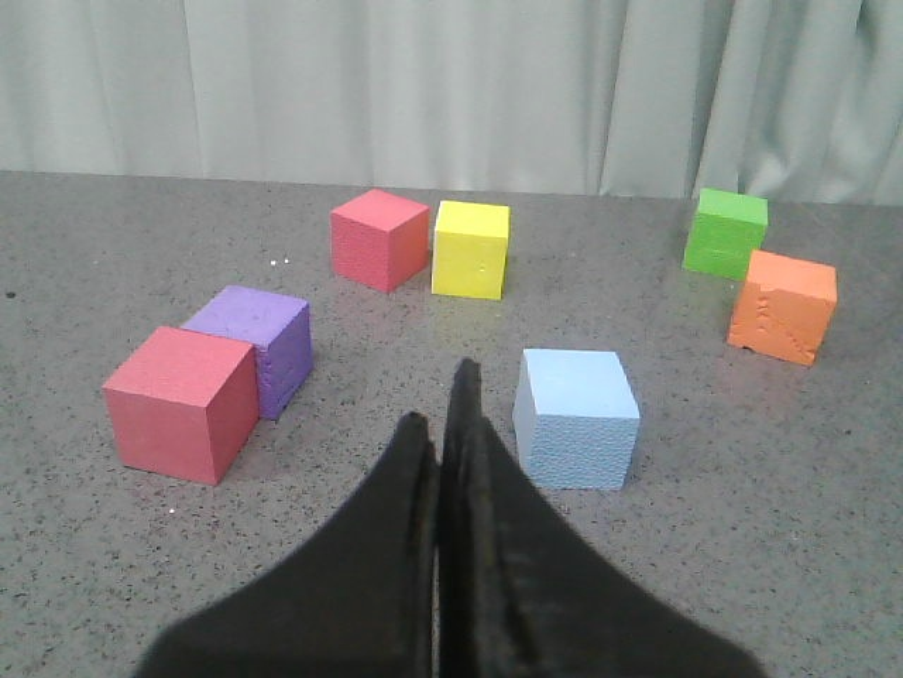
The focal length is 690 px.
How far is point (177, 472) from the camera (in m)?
0.402
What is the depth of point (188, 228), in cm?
66.7
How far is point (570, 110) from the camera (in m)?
0.743
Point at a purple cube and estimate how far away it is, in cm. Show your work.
Pixel: (271, 321)
Edge pixels: (224, 290), (303, 380)
Size in pixels = √((303 − 224)² + (380 − 290)²) = 120 px
Actual size ≈ 8.0 cm
Distance = focal length × actual size ÷ size in pixels = 690 × 8.0 ÷ 120 = 46.0 cm
